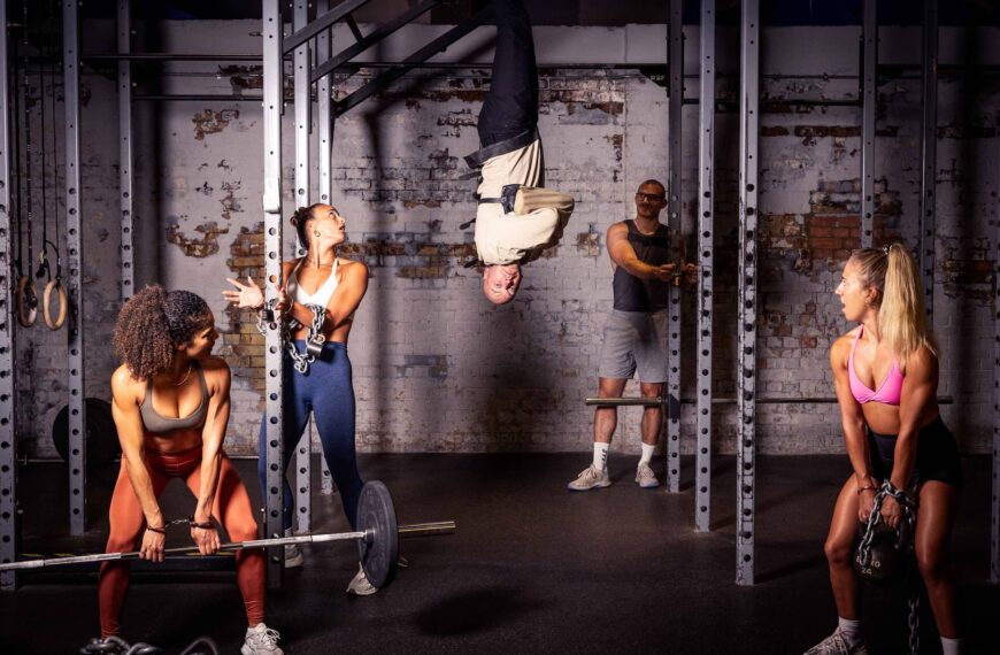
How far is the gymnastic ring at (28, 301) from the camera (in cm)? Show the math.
Edge pixels: (26, 275), (26, 327)
Real size ≈ 21.4 cm
Size in pixels = 327 − 275 = 52 px
Focal length ≈ 890 px
Depth = focal length × real size / size in pixels = 890 × 21.4 / 52 = 366.3 cm
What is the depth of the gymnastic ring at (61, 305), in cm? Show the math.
Edge pixels: (55, 279), (55, 330)
Real size ≈ 22.0 cm
Size in pixels = 330 − 279 = 51 px
Depth = focal length × real size / size in pixels = 890 × 22.0 / 51 = 383.9 cm
